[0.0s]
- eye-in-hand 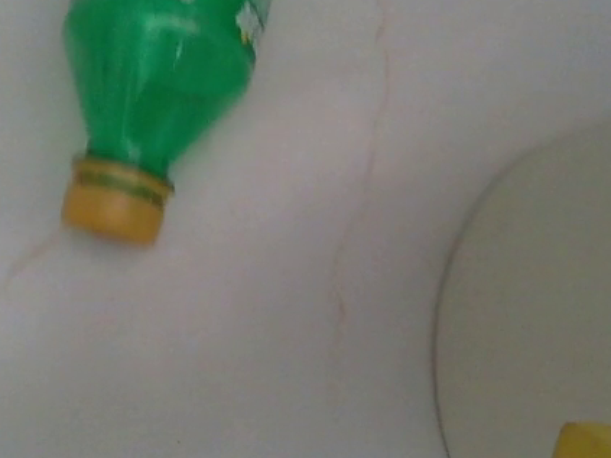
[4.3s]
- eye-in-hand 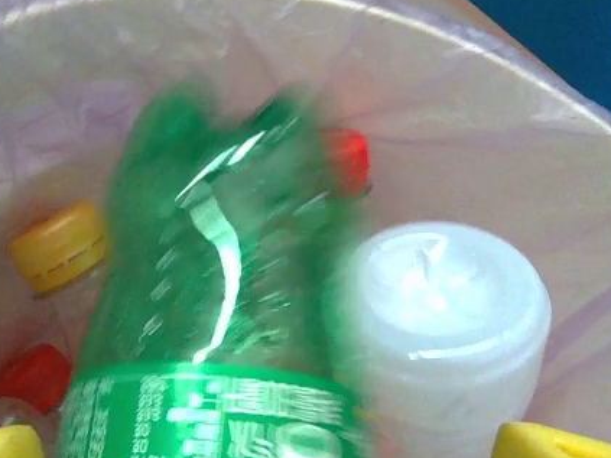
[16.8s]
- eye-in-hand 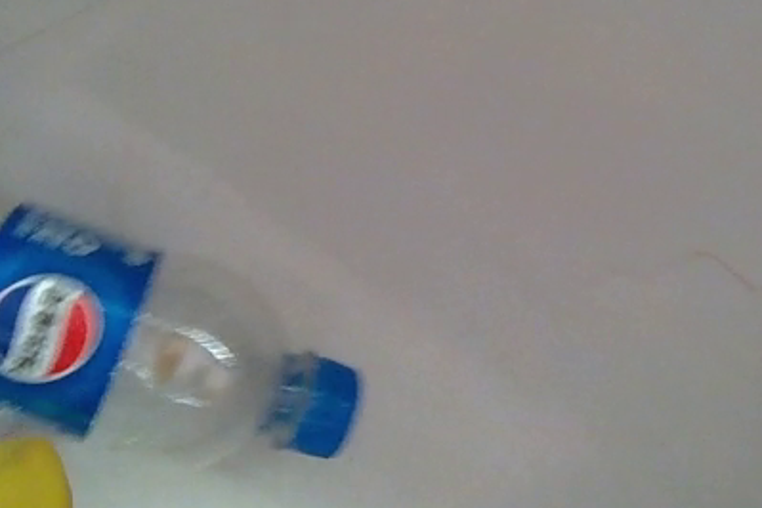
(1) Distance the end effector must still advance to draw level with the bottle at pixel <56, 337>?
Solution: Around 86 mm
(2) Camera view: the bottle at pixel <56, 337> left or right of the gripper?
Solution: Left
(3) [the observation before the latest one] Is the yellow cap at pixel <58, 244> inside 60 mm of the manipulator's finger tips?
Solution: Nope
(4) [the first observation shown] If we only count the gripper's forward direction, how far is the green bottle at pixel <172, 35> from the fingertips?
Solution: Around 101 mm
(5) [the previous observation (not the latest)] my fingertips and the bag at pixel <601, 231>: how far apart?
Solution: Around 159 mm
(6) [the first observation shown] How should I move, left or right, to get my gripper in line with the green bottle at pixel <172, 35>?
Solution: Left
